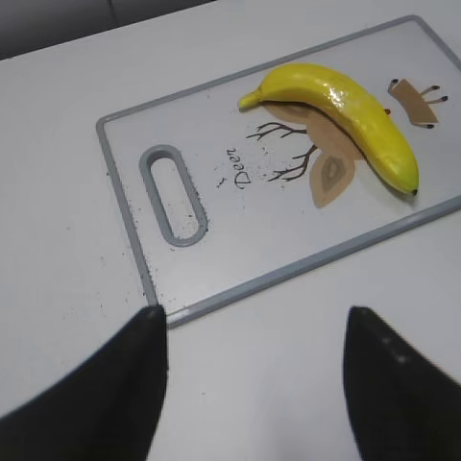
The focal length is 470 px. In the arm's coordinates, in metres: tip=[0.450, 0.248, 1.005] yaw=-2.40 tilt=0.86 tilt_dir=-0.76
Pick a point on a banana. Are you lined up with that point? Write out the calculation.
Banana: pixel (320, 86)
Spot straight below the gripper: (276, 427)
Offset right in the image ≈ 0.044 m
Offset up in the image ≈ 0.272 m
Image right, in the arm's axes = (cos(yaw), sin(yaw)) = (cos(-2.40), sin(-2.40)) = (-0.737, -0.675)
Image up, in the arm's axes = (-sin(yaw), cos(yaw)) = (0.675, -0.737)
Move = offset right · image right + offset up · image up = 0.044 · (-0.737, -0.675) + 0.272 · (0.675, -0.737) = (0.151, -0.230) m
Goal = tip + move = (0.450, 0.248) + (0.151, -0.230) = (0.601, 0.018) m
Length of the move = √(0.151² + (-0.230)²) = 0.275 m
Lined up (within 0.02 m)? 0.275 ≥ 0.02, so no
